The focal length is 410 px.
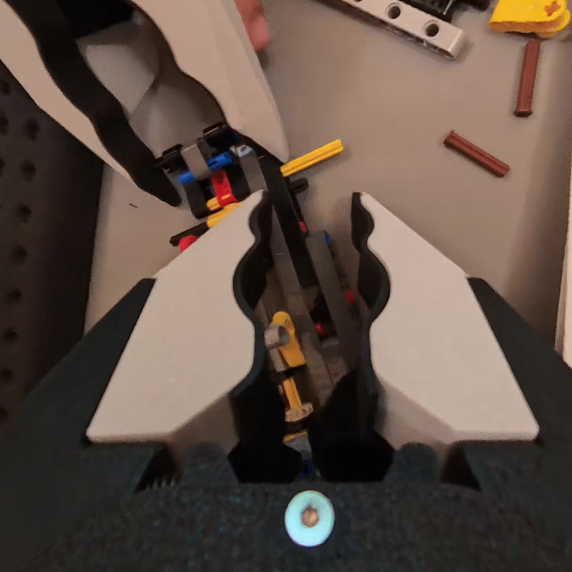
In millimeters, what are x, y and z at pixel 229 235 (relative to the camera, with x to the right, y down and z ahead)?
(-15, -15, 109)

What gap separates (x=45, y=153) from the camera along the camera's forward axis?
20.4 cm

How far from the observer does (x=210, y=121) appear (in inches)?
7.17

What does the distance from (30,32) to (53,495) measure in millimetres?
145

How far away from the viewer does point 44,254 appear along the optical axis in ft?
0.699

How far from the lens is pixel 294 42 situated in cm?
16.0

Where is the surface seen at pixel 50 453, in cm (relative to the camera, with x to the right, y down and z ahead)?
(-3.4, 2.4, 6.7)

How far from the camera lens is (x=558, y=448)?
0.200 feet

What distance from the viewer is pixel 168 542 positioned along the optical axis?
0.053 metres

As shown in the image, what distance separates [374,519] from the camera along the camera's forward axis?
5.3cm

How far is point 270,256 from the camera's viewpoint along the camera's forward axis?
6.24 inches

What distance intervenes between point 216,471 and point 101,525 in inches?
0.57

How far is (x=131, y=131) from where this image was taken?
0.172 m

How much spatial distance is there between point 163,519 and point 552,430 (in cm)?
5.7

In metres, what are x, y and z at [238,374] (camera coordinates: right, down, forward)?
(-0.008, 0.015, 0.075)
